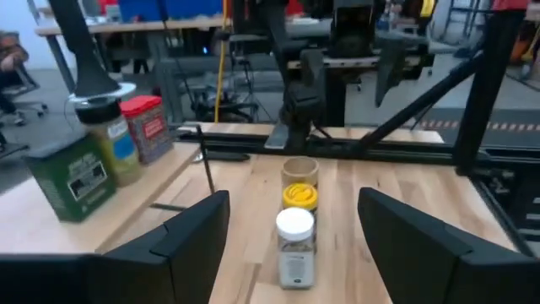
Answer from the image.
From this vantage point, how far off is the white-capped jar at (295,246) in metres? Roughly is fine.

0.3 m.

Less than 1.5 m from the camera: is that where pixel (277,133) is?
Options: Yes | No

Yes

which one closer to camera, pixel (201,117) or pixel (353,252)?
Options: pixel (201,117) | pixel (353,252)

pixel (353,252)

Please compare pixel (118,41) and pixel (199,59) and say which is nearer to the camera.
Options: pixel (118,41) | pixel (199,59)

pixel (199,59)

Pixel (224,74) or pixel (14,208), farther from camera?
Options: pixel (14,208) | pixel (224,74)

pixel (224,74)

